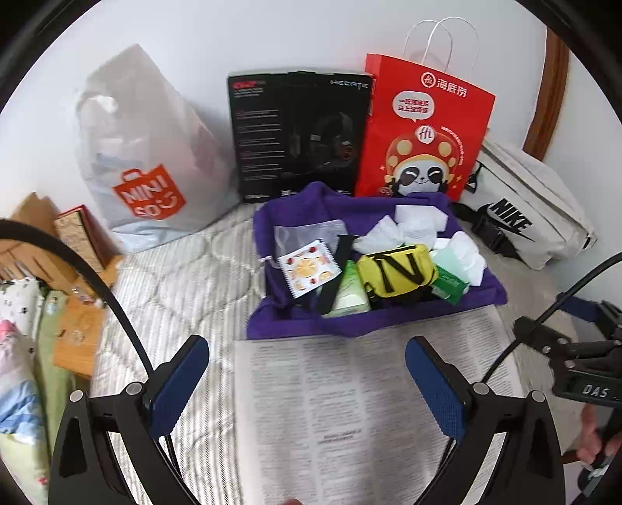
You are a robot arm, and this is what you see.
The surface at (x=175, y=439) or the surface at (x=138, y=289): which one is farther away from the camera? Answer in a sentence. Answer: Checking the surface at (x=175, y=439) against the surface at (x=138, y=289), the farther from the camera turns out to be the surface at (x=138, y=289).
Tell me if the surface at (x=311, y=446) is farther away than the surface at (x=423, y=262). Return a boolean. Answer: False
Estimate depth: the surface at (x=392, y=282). Give it in mm. Answer in a sentence. Answer: The surface at (x=392, y=282) appears at a camera distance of 291 mm.
How far away from the viewer does the surface at (x=226, y=196) sit? Give it in mm. Answer in a sentence. Answer: From the viewpoint of this photo, the surface at (x=226, y=196) is 380 mm away.
What's the depth to the surface at (x=126, y=263)? Give it in mm. Answer in a sentence. Answer: The distance between the lens and the surface at (x=126, y=263) is 331 mm.
